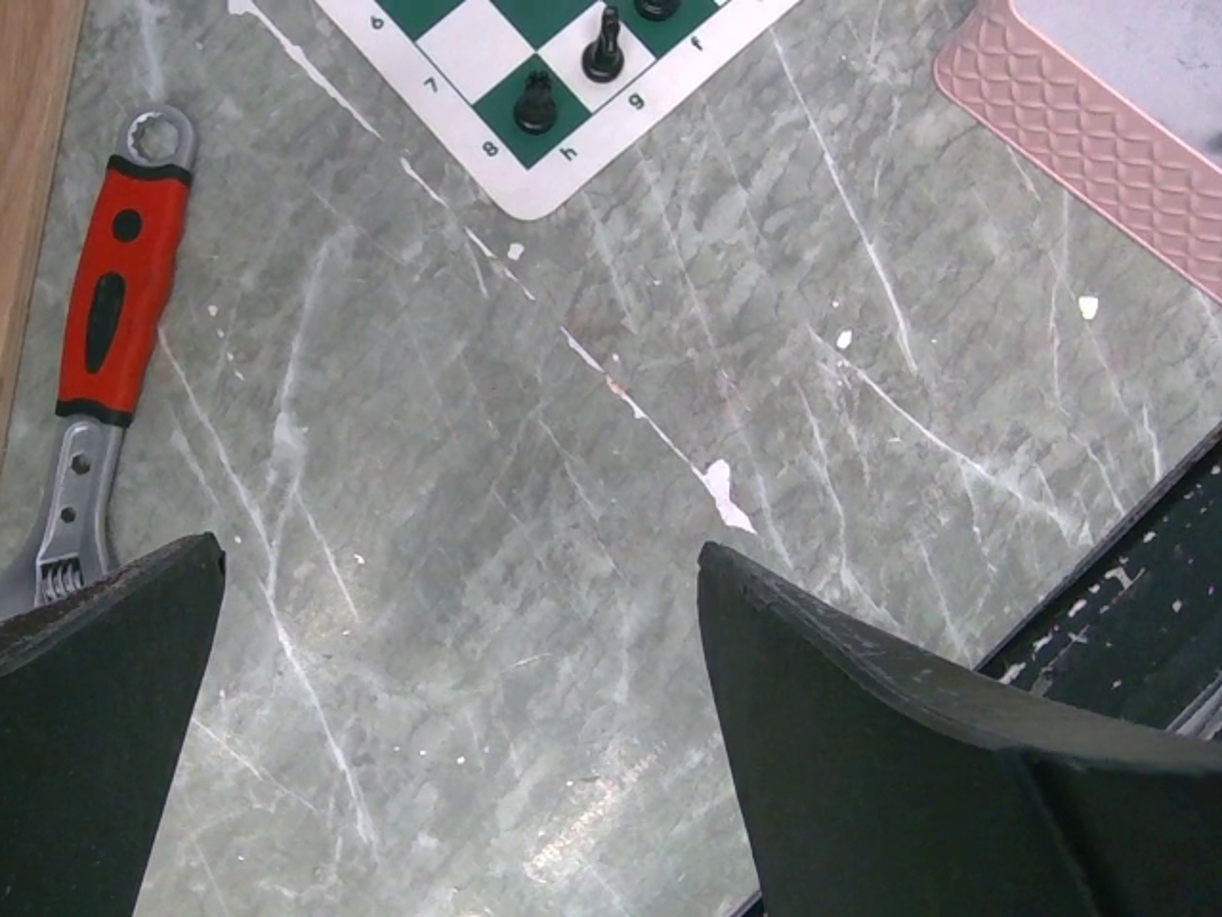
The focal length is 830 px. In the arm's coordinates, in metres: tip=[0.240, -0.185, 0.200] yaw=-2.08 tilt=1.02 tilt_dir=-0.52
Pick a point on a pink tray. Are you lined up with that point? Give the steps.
Pink tray: at (1131, 167)
Where the gripper would land, going straight down: (467, 567)
Error right in the image ≈ 0.259 m
Error up in the image ≈ 0.158 m
Image right, in the arm's axes = (cos(yaw), sin(yaw)) = (cos(-2.08), sin(-2.08)) = (-0.487, -0.873)
Image up, in the arm's axes = (-sin(yaw), cos(yaw)) = (0.873, -0.487)
Move = error right * image right + error up * image up = 0.259 * (-0.487, -0.873) + 0.158 * (0.873, -0.487) = (0.012, -0.303) m
Target = tip + move = (0.240, -0.185) + (0.012, -0.303) = (0.252, -0.488) m
Length of the move = sqrt(0.012^2 + (-0.303)^2) = 0.303 m
Lined up (within 0.02 m)? 0.303 >= 0.02, so no
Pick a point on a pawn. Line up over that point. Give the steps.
Pawn: at (535, 106)
Where the gripper would land, going straight down: (467, 567)
Error right in the image ≈ 0.025 m
Error up in the image ≈ 0.191 m
Image right, in the arm's axes = (cos(yaw), sin(yaw)) = (cos(-2.08), sin(-2.08)) = (-0.487, -0.873)
Image up, in the arm's axes = (-sin(yaw), cos(yaw)) = (0.873, -0.487)
Move = error right * image right + error up * image up = 0.025 * (-0.487, -0.873) + 0.191 * (0.873, -0.487) = (0.155, -0.115) m
Target = tip + move = (0.240, -0.185) + (0.155, -0.115) = (0.395, -0.300) m
Length of the move = sqrt(0.155^2 + (-0.115)^2) = 0.193 m
Already lined up (within 0.02 m)? 0.193 >= 0.02, so no
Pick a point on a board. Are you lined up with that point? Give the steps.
Board: at (455, 52)
Where the gripper would land, going straight down: (467, 567)
Error right in the image ≈ -0.009 m
Error up in the image ≈ 0.217 m
Image right, in the arm's axes = (cos(yaw), sin(yaw)) = (cos(-2.08), sin(-2.08)) = (-0.487, -0.873)
Image up, in the arm's axes = (-sin(yaw), cos(yaw)) = (0.873, -0.487)
Move = error right * image right + error up * image up = -0.009 * (-0.487, -0.873) + 0.217 * (0.873, -0.487) = (0.194, -0.098) m
Target = tip + move = (0.240, -0.185) + (0.194, -0.098) = (0.434, -0.283) m
Length of the move = sqrt(0.194^2 + (-0.098)^2) = 0.217 m
Lined up (within 0.02 m)? 0.217 >= 0.02, so no
